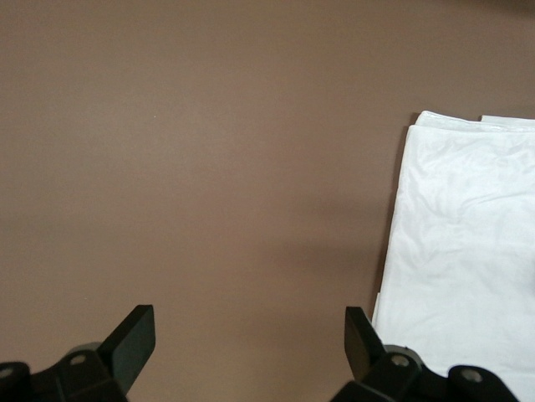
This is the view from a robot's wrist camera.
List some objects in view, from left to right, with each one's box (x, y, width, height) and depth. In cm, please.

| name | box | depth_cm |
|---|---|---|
| folded white cloth | [374, 112, 161, 290] | 58.9 |
| folded white cloth | [482, 115, 53, 12] | 56.6 |

